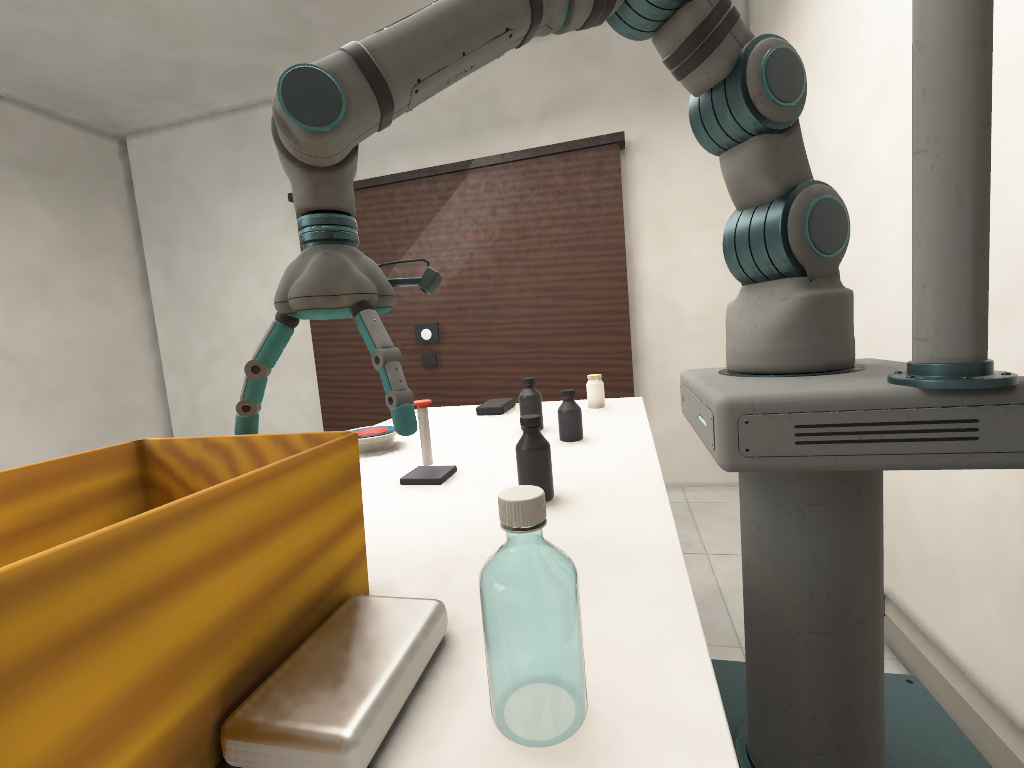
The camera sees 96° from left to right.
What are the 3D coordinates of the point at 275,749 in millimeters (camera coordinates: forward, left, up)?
(251, 128, -198)

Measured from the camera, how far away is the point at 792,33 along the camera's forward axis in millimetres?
1884

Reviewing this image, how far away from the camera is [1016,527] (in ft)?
3.028

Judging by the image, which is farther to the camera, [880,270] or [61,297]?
[61,297]

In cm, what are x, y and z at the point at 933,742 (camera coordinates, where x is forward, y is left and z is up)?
(72.2, -65.8, -55.9)

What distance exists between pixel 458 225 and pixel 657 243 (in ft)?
3.891

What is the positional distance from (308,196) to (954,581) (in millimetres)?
1573

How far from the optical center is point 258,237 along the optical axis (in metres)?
3.283

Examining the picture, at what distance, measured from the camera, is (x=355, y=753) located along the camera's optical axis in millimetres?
244

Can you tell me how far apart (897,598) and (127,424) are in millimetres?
4512

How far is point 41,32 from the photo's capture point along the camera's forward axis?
2347mm

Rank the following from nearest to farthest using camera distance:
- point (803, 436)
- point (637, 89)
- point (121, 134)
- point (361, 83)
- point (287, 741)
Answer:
point (287, 741)
point (361, 83)
point (803, 436)
point (637, 89)
point (121, 134)

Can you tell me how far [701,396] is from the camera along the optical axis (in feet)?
1.823

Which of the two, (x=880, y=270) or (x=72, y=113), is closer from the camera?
(x=880, y=270)

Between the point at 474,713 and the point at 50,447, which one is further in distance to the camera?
the point at 50,447

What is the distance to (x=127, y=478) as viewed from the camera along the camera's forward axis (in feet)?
1.516

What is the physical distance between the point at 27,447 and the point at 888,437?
13.609 ft

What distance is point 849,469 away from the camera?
444 mm

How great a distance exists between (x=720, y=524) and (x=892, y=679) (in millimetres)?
1431

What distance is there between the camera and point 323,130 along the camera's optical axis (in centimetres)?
39.1

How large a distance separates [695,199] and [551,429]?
207.9 centimetres

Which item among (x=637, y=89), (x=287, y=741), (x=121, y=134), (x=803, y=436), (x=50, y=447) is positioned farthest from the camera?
(x=121, y=134)

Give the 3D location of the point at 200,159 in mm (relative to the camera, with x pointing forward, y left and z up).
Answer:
(3320, 2235, 1611)
